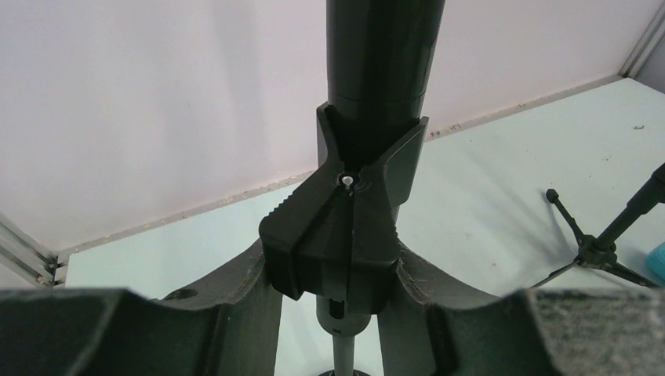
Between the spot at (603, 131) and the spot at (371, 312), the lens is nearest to the spot at (371, 312).
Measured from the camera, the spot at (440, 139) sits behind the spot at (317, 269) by 524 mm.
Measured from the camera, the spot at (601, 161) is 556 mm away.
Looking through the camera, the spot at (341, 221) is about 96 mm away.
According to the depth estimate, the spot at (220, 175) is 509 mm from the camera.
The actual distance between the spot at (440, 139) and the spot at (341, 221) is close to 560 mm.
